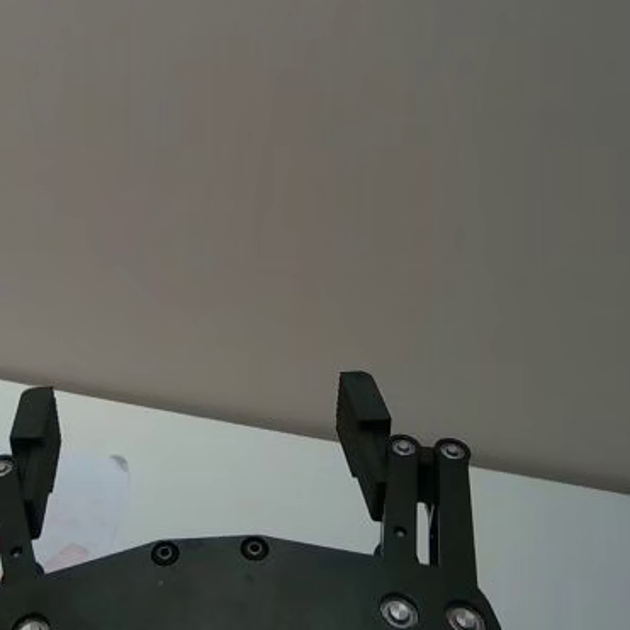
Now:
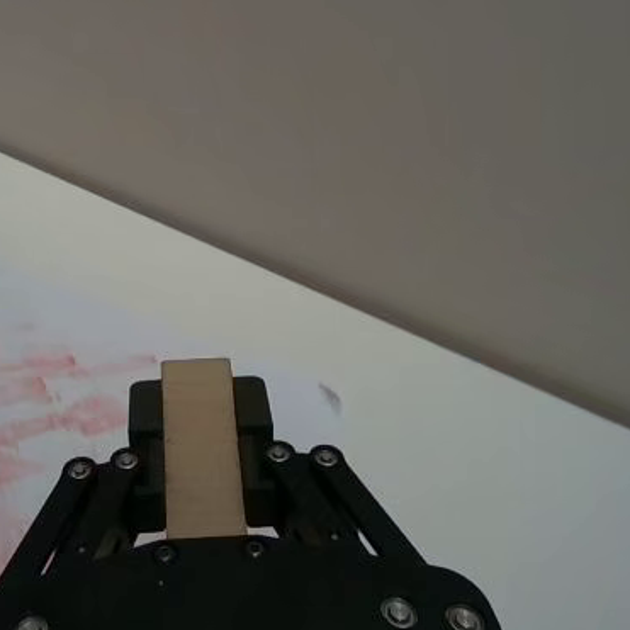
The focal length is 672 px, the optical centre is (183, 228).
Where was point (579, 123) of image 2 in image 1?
[218, 236]
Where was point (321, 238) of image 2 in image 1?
[95, 355]
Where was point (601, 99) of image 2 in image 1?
[223, 219]
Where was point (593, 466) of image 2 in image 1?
[298, 460]
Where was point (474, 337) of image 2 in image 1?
[212, 399]
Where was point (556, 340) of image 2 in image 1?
[259, 384]
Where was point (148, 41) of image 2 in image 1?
out of view
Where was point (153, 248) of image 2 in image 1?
out of view
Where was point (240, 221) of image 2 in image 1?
[34, 358]
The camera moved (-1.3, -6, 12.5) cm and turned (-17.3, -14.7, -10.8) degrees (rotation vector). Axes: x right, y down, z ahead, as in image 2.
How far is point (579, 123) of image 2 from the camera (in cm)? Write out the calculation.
Match in image 1: (218, 236)
Lens distortion: small
With the camera's turn undone = (218, 236) rotated by (17.3, 14.7, 10.8) degrees = (421, 47)
Disparity in x = 421 − 579 = -158 px
Pixels from centre = 421 − 183 = 238 px
Depth = (focal length × move right − pixels from centre × move ahead) / disparity = (672 × (-1.3) − 238 × 12.5) / (-158) = (-873.6 − 2975) / (-158) = -3848.6 / (-158) = 24.4 cm
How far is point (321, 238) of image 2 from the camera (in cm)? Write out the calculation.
Match in image 1: (95, 355)
Lens distortion: small
With the camera's turn undone = (95, 355) rotated by (17.3, 14.7, 10.8) degrees = (266, 148)
Disparity in y = 148 − 238 = -90 px
Pixels from centre = 148 − 228 = -80 px
Depth = (focal length × move down − pixels from centre × move ahead) / disparity = (672 × (-6) − (-80) × 12.5) / (-90) = (-4032 − (-1000)) / (-90) = -3032 / (-90) = 33.7 cm
